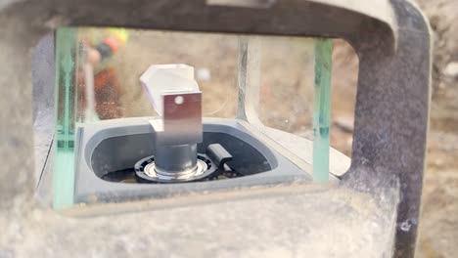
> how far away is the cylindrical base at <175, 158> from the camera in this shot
The camera is 8.3 inches from the cylindrical base at <175, 158>.
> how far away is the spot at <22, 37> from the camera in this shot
The camera is 6.0 inches from the spot at <22, 37>.
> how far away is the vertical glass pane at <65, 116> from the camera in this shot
The camera is 7.6 inches from the vertical glass pane at <65, 116>.
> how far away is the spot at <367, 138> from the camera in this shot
The camera is 7.3 inches from the spot at <367, 138>.
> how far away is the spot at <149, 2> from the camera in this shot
The camera is 6.0 inches from the spot at <149, 2>.
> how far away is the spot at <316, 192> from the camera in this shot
The camera is 7.3 inches from the spot at <316, 192>.
